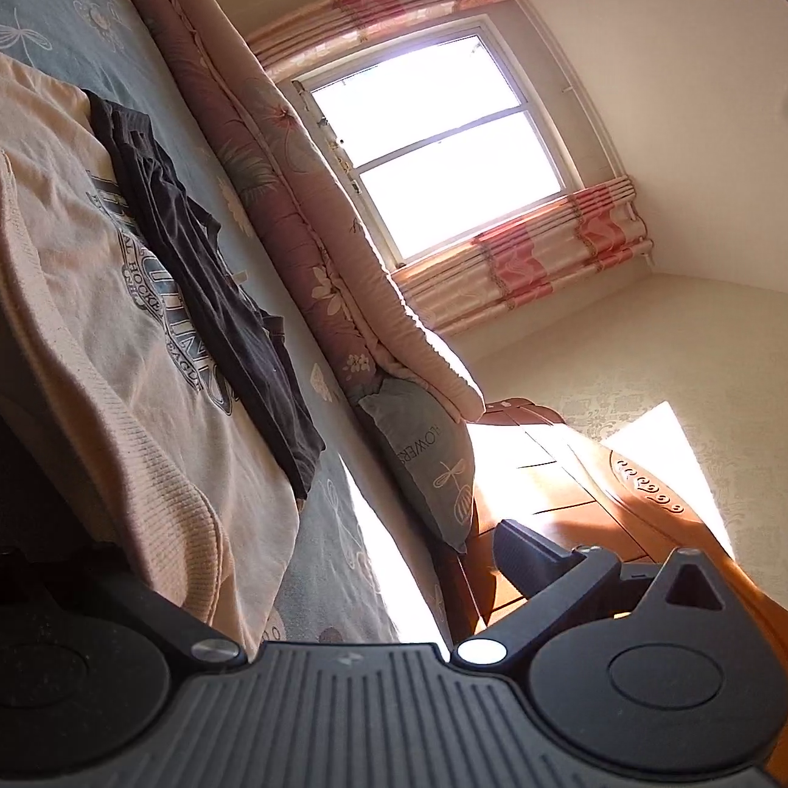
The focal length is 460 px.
Checking: how far is the grey-green pillow at <427, 448> from my camera right now? Give it in millimeters. No need to be exact. Just the number.

980

The length of the grey-green pillow at <427, 448> is what? Give it in millimeters. No need to be exact. Just the number.

407

